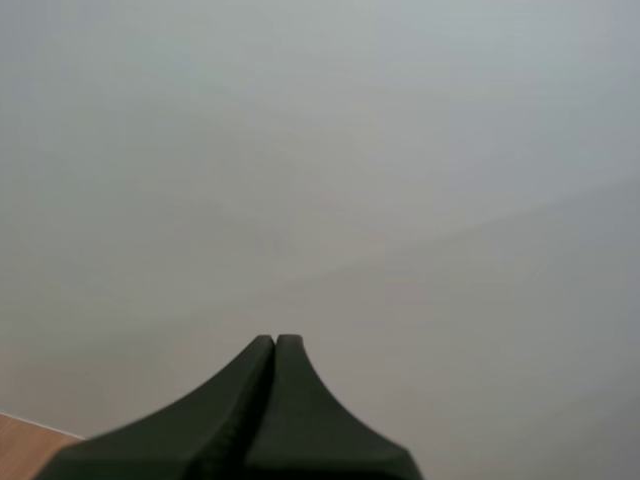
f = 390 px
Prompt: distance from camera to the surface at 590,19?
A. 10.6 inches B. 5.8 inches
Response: A

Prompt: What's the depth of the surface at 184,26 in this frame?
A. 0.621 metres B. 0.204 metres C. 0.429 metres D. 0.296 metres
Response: D

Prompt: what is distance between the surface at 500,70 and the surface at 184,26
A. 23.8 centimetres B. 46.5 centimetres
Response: A

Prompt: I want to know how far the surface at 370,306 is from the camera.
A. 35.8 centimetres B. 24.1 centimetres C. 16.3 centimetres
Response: A

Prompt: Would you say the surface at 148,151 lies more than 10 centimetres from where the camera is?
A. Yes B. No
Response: A

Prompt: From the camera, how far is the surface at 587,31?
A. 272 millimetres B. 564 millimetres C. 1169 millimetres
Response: A

